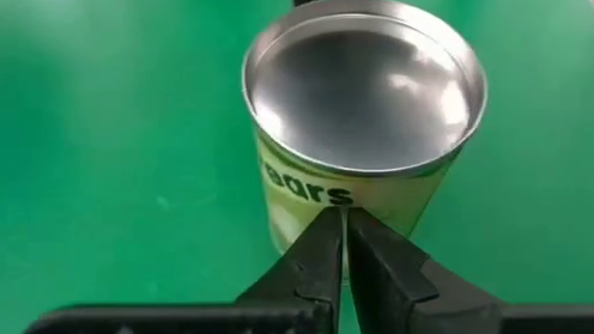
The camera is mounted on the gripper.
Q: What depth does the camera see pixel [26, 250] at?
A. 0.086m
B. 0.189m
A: B
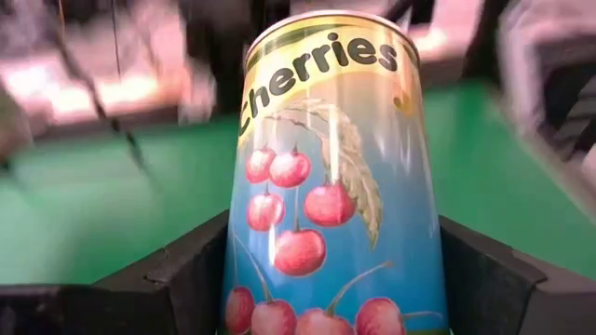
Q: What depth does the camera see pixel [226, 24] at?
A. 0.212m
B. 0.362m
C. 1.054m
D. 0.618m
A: B
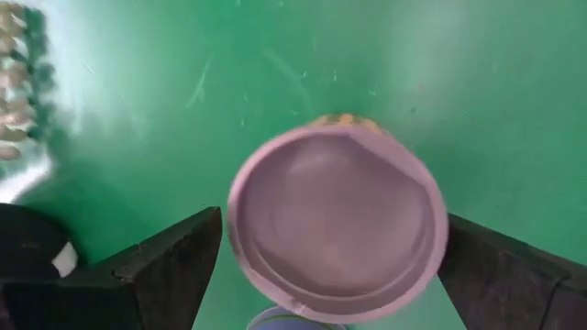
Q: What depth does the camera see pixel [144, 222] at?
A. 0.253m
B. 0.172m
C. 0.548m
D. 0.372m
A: B
